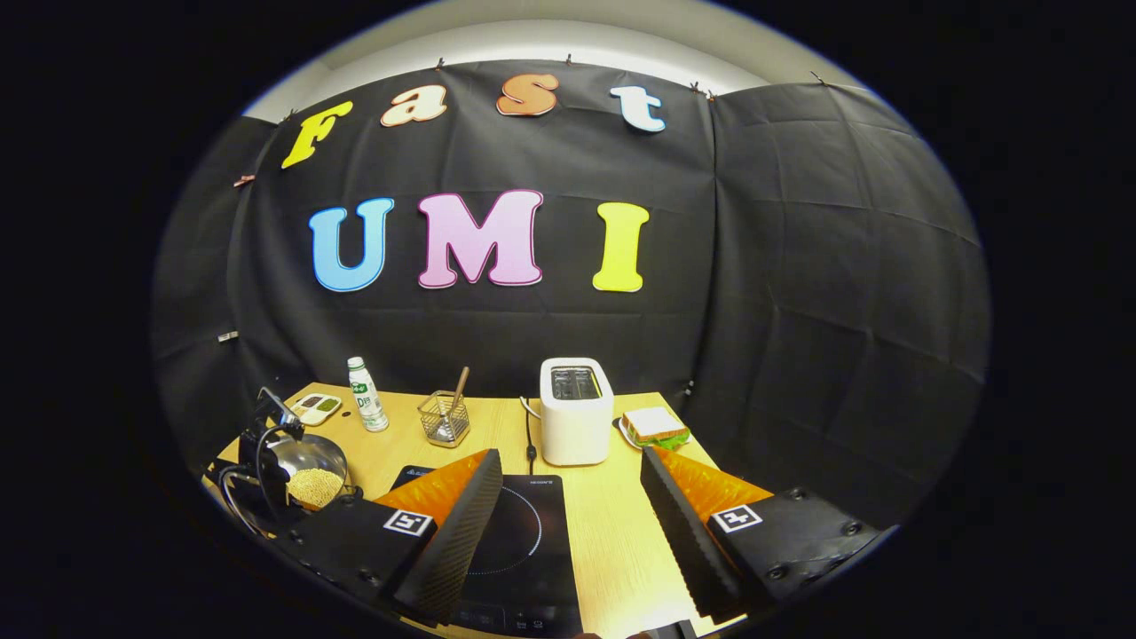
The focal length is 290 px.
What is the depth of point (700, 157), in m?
0.837
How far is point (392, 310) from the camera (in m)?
0.777
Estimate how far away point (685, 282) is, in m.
0.942
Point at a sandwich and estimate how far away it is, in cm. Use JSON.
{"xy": [652, 427], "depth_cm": 54.2}
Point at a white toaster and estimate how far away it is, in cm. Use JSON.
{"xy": [578, 400], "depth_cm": 46.8}
